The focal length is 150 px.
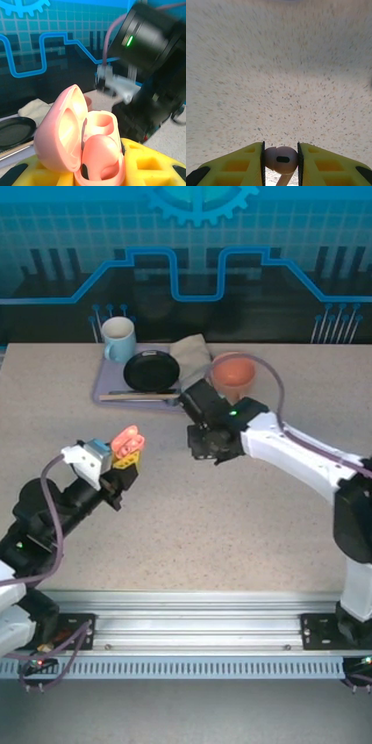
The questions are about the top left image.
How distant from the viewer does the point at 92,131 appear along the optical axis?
0.087 m

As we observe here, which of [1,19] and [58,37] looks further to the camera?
[58,37]

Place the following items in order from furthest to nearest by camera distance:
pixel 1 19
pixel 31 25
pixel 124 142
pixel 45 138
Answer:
pixel 31 25 > pixel 1 19 > pixel 124 142 > pixel 45 138

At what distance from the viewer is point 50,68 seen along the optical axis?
0.627 meters

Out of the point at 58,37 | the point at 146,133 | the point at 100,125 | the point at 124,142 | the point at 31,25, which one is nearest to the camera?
the point at 124,142

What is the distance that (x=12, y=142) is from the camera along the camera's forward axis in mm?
444

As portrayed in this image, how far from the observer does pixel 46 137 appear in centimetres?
5.1

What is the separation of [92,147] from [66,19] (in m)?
0.631

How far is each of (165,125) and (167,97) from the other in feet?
1.354

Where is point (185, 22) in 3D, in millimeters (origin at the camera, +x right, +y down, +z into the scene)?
(91, -70, 144)

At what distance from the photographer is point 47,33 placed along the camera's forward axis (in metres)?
0.573

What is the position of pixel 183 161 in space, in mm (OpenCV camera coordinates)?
(246, 187, 400)

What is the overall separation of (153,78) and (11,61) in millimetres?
502

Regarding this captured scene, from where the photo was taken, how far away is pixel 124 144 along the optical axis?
0.075 metres

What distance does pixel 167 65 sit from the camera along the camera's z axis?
178mm

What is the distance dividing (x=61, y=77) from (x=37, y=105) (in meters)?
0.165

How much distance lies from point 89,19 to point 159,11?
22.52 inches

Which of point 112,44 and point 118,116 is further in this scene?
point 118,116

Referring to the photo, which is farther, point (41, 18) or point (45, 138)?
point (41, 18)

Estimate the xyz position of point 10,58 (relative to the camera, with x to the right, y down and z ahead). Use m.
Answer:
(-0.285, -0.118, 0.525)

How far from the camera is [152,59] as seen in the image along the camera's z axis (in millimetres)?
161

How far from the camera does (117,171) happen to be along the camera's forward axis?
61 millimetres

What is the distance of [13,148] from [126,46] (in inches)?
16.53
